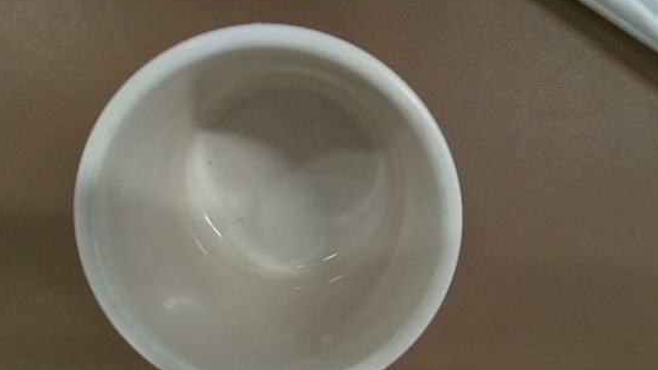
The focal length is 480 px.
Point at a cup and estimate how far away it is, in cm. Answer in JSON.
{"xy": [267, 210], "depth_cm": 20.1}
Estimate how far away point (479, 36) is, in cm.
19.9
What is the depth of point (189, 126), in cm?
17.4
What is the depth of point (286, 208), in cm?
20.1
